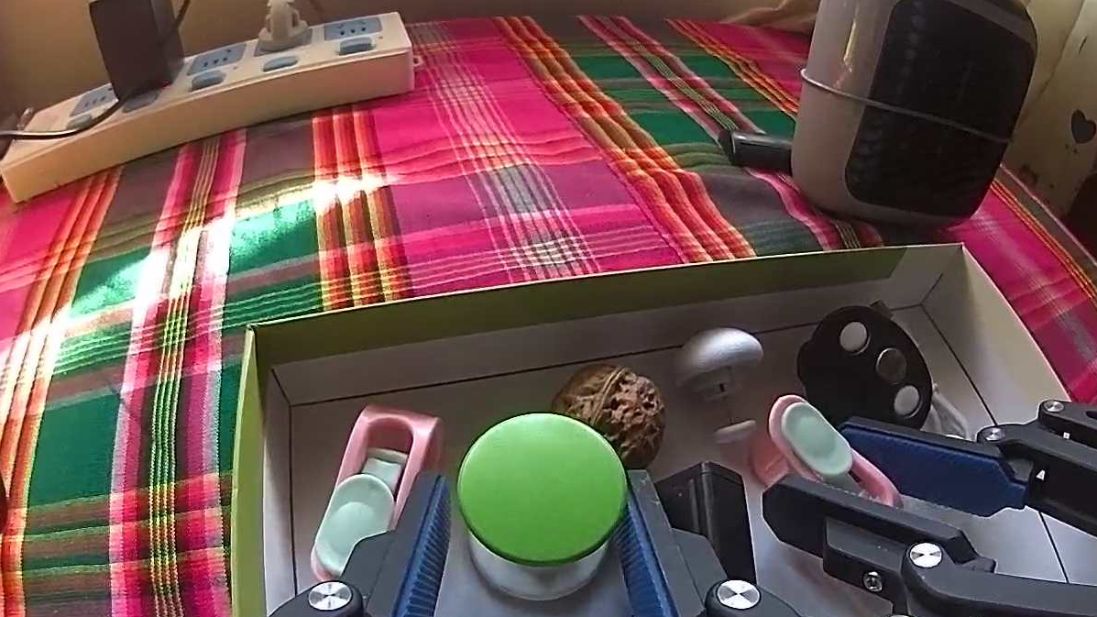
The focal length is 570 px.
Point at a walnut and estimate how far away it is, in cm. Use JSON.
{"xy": [608, 397], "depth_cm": 13.0}
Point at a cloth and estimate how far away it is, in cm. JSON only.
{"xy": [542, 148], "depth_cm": 24.7}
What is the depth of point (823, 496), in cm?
11.1
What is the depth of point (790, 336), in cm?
17.5
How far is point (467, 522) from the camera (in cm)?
10.5
